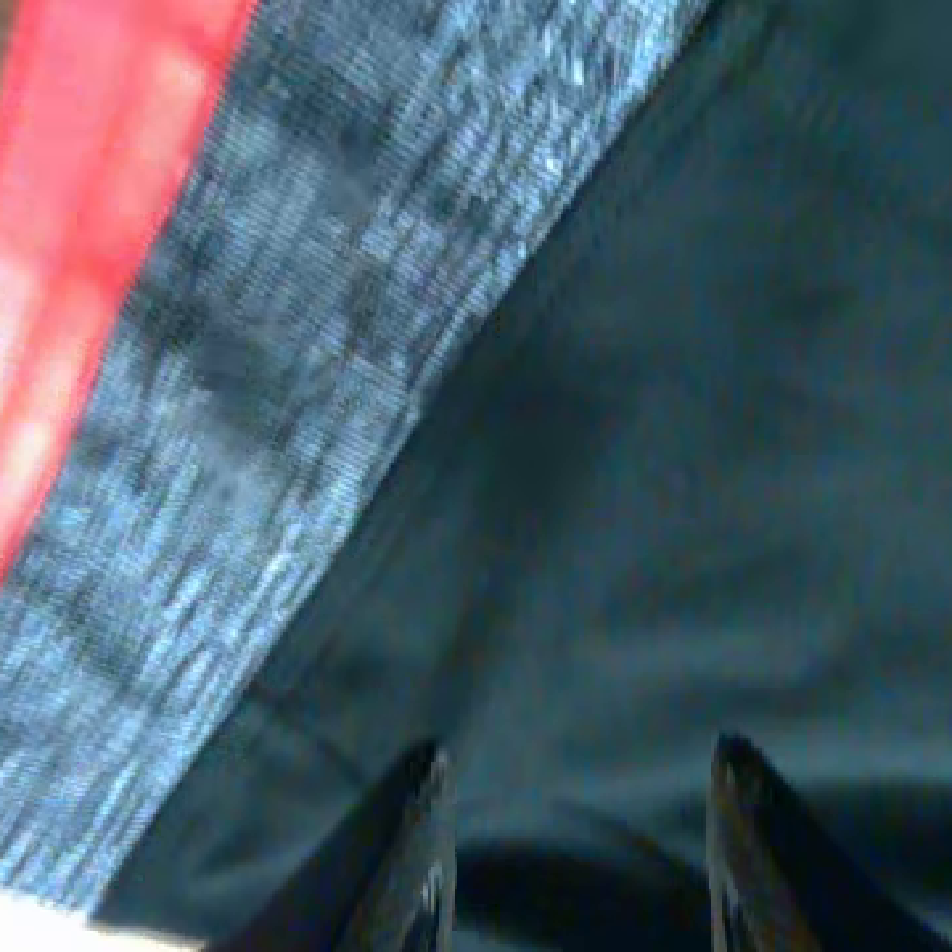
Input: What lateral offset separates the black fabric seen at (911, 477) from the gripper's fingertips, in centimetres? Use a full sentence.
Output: The lateral offset of the black fabric seen at (911, 477) from the gripper fingertips is 4.6cm right.
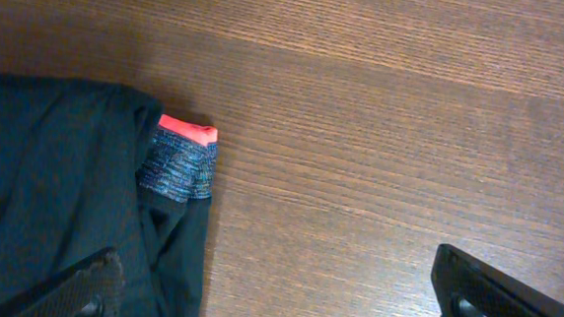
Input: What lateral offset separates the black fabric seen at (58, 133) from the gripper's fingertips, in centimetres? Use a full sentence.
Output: The lateral offset of the black fabric seen at (58, 133) from the gripper fingertips is 12.6cm left.
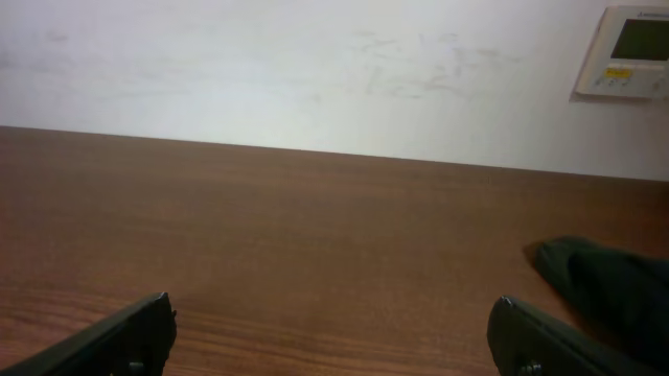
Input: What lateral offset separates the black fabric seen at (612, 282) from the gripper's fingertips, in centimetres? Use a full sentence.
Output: The lateral offset of the black fabric seen at (612, 282) from the gripper fingertips is 25.7cm right.
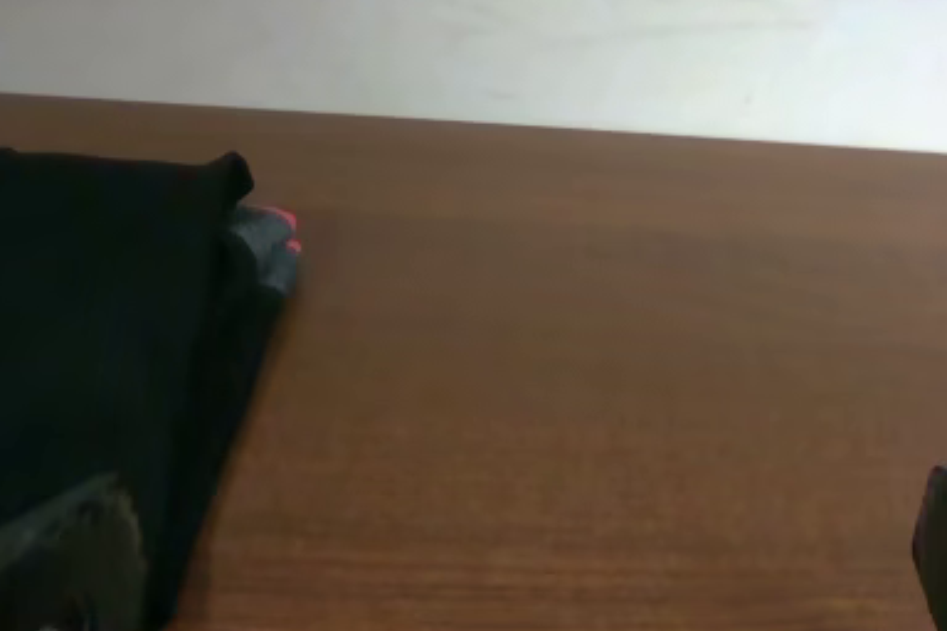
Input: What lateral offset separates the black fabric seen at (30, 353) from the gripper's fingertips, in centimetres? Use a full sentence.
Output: The lateral offset of the black fabric seen at (30, 353) from the gripper fingertips is 19.9cm left.
